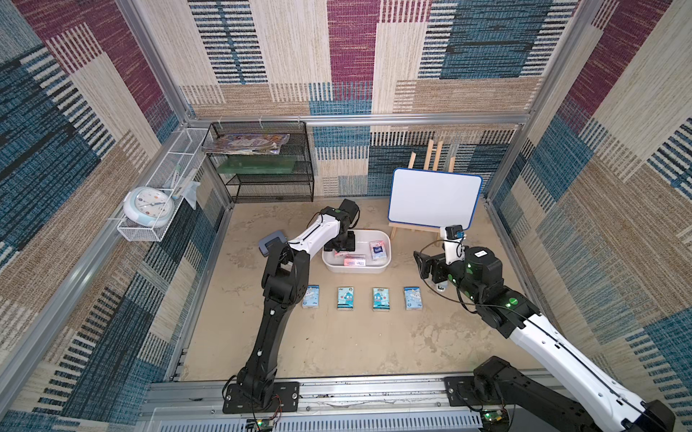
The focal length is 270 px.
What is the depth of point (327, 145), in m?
1.07
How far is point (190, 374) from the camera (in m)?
0.80
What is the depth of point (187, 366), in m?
0.81
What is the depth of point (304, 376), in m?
0.79
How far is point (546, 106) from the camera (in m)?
0.91
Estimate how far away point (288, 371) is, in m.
0.80
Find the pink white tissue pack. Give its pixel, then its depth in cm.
(348, 261), 92.7 cm
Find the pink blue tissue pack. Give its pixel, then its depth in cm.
(378, 251), 101.5 cm
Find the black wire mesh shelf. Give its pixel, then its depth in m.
(264, 161), 1.085 m
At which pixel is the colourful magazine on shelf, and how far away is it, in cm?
(257, 143), 87.2 cm
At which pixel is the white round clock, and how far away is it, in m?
(150, 206), 0.686 m
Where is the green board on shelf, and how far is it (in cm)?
(231, 163), 101.7 cm
